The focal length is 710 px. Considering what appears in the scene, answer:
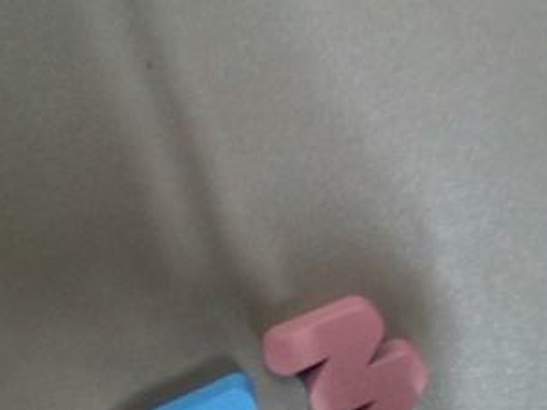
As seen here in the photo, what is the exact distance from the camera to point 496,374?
0.518ft

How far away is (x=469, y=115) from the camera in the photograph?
0.146 m

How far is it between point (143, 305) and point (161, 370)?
1.5 centimetres

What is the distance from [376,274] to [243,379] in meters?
0.036

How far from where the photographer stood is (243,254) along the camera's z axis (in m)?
0.149

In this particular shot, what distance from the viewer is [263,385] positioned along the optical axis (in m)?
0.155

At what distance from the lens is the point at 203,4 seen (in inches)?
5.47

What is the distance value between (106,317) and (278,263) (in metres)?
0.038

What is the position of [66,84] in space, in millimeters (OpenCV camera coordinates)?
(-41, -24, 140)

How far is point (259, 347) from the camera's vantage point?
0.153 meters

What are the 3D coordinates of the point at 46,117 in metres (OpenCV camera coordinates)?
(-0.046, -0.018, 0.141)

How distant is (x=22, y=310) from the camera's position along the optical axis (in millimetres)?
148

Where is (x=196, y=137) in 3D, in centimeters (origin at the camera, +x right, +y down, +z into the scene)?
(-1.6, -1.4, 14.4)

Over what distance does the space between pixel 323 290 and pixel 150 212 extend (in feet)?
0.132

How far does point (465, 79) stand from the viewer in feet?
0.475

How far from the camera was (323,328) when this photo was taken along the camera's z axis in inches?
5.67

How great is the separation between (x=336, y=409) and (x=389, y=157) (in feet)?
0.176
